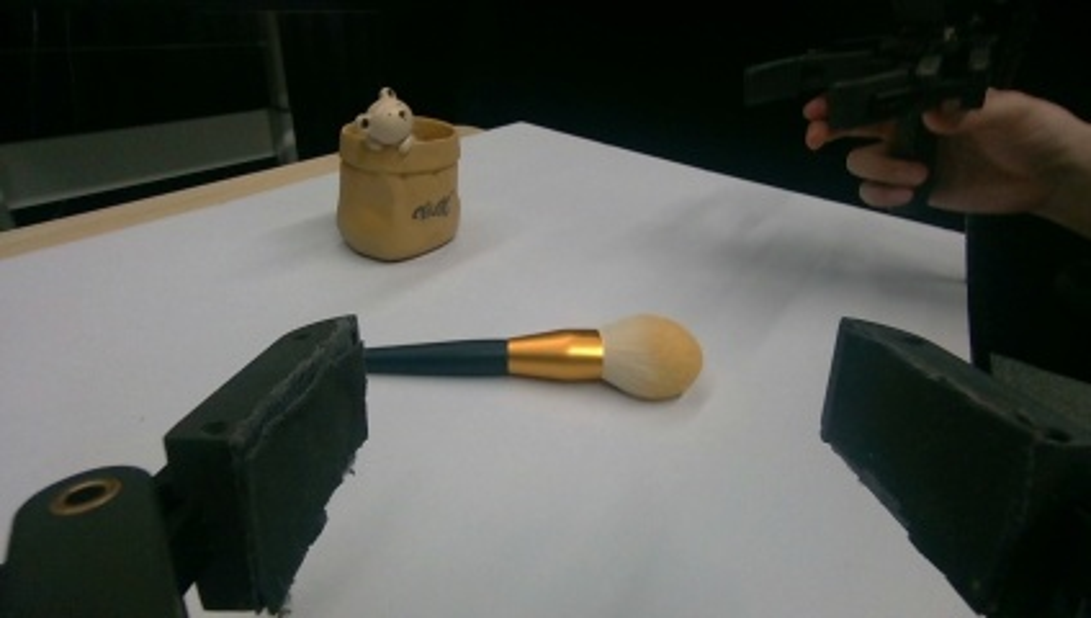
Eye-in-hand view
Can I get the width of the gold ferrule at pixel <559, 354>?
1.0 inches

